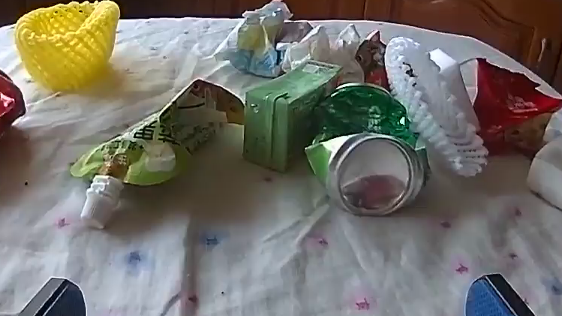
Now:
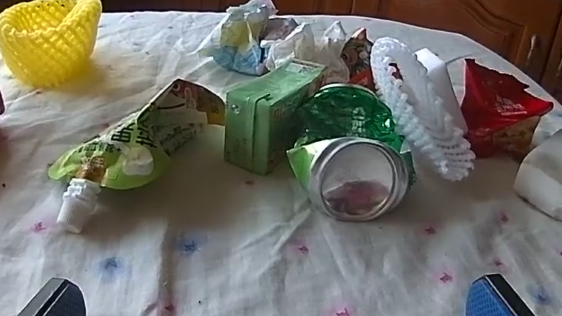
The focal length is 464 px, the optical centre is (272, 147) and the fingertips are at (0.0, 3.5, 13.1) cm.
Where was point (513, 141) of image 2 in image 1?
[525, 138]
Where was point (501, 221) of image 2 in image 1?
[515, 216]
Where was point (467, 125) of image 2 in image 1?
[479, 123]
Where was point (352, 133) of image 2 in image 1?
[368, 131]
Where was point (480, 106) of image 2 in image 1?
[492, 104]
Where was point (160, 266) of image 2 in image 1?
[183, 258]
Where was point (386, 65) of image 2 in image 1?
[400, 64]
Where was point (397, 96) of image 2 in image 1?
[411, 94]
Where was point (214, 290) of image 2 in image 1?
[236, 282]
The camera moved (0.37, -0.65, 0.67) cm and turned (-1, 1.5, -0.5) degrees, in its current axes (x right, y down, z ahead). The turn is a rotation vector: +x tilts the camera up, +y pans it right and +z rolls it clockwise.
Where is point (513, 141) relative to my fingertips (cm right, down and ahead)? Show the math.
In image 1: (525, 138)
Lens distortion: too large to triangulate
Estimated depth: about 31.4 cm
Right of the camera: about 18.1 cm
Down from the camera: about -0.5 cm
From the fingertips = (right, down, depth) - fingertips = (18.1, -0.5, 31.4) - (0.0, 3.5, 13.1) = (18.1, -4.0, 18.3) cm
If I closed now, would that point be between the fingertips? no
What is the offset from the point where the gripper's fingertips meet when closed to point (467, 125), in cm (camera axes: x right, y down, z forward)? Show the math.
In image 1: (479, 123)
Lens distortion: too large to triangulate
Estimated depth: about 31.8 cm
Right of the camera: about 14.2 cm
Down from the camera: about -1.6 cm
From the fingertips = (right, down, depth) - fingertips = (14.2, -1.6, 31.8) - (0.0, 3.5, 13.1) = (14.2, -5.1, 18.7) cm
If I closed now, would that point be between the fingertips? no
